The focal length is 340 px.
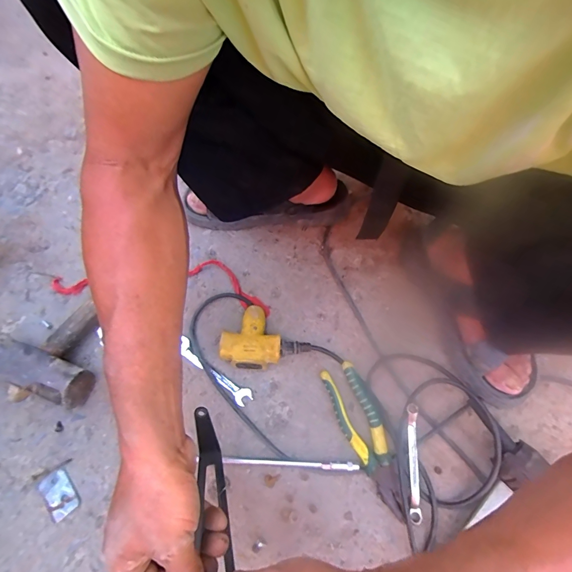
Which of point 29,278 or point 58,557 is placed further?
point 29,278

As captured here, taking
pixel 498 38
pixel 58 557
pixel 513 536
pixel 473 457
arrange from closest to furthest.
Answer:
pixel 498 38
pixel 513 536
pixel 58 557
pixel 473 457

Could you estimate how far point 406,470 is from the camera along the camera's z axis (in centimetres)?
43.7

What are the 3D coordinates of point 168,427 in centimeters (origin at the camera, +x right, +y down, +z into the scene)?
(-9.5, 11.4, 27.7)

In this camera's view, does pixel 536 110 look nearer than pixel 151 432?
Yes

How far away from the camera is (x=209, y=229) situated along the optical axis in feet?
1.95

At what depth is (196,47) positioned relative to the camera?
225 millimetres

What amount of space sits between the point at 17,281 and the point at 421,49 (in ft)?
2.11

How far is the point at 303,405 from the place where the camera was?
0.48 meters

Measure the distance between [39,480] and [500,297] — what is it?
63.3 cm

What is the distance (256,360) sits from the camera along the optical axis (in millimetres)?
466

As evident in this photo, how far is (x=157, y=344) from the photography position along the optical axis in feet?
0.94

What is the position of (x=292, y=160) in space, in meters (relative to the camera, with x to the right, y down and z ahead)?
(0.009, -0.172, 0.473)

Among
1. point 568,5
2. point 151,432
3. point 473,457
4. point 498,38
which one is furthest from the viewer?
point 473,457

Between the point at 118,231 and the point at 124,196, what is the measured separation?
28mm

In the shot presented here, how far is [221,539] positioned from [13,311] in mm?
467

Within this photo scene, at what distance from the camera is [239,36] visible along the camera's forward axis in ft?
0.76

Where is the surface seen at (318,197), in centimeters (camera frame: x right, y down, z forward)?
(5.4, -14.7, 57.3)

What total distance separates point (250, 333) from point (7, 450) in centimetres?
34.8

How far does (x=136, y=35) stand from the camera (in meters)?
0.20

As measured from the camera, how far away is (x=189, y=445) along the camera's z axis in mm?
290

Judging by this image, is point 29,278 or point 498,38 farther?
point 29,278

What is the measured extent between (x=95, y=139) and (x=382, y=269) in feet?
1.47
